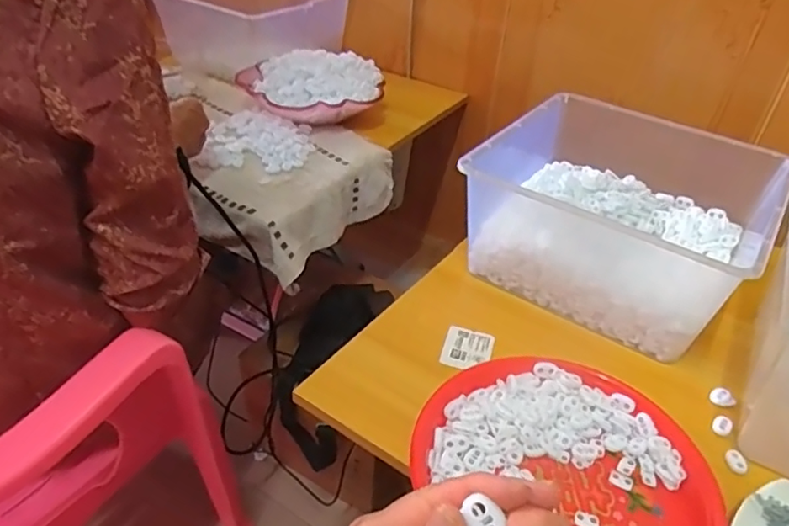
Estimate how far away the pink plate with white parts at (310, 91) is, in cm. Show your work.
Endpoints: (235, 82), (383, 89)
True size ~ 25.8 cm
Size in the image = sqrt((383 - 235)**2 + (89 - 82)**2) = 148 px
Focal length ~ 570 px
Distance from the camera = focal length * true size / size in the image = 570 * 25.8 / 148 = 99.4 cm
